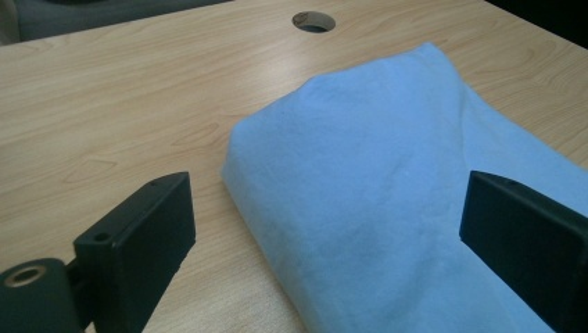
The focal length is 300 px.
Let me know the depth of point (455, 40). I'd say 33.4 cm.
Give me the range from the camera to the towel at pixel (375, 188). The towel at pixel (375, 188) sits about 14.2 cm away.
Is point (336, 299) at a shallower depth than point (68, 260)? yep
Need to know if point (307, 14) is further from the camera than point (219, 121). yep
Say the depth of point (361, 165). It's roughly 14.7 cm from the lens.
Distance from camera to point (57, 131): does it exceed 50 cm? nope
